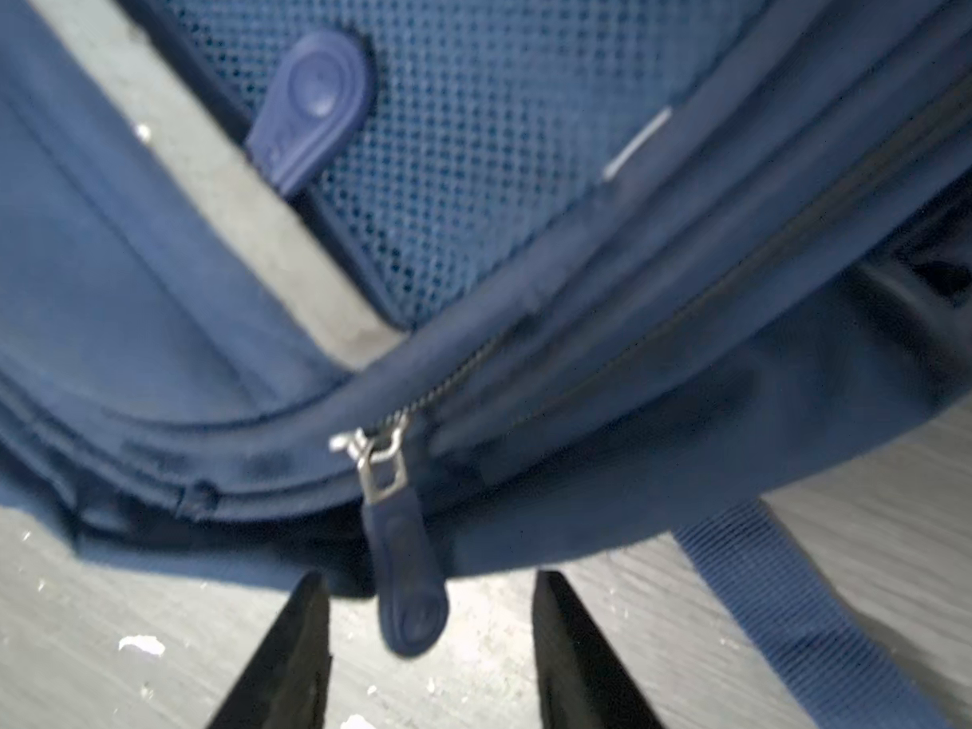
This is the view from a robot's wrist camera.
Say whether the arm needs to shift left or right to align with the strap at 886,728. Tell me briefly.
Answer: Right, as far as I can tell.
In the wrist image, what vertical offset does the backpack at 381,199 have from the end effector's pointing axis in cm? Tell me briefly.
Answer: Move 6.6 centimeters up.
I need the offset from my fingertips to the silver strip at 253,219 along my own left/right, up/down and forward/back axes. I need it in cm. Reply in plain English.
Answer: To get to the silver strip at 253,219: 2.7 centimeters to the left, 6.3 centimeters up and 0.7 centimeters forward.
how far left-right is the backpack relative to the hand
I need it in cm. Tell me briefly.
Answer: 1.0 centimeters to the left or so.
What is the distance between the camera and the strap at 886,728 in cm? Tell me briefly.
Answer: The strap at 886,728 sits about 13.2 centimeters away.
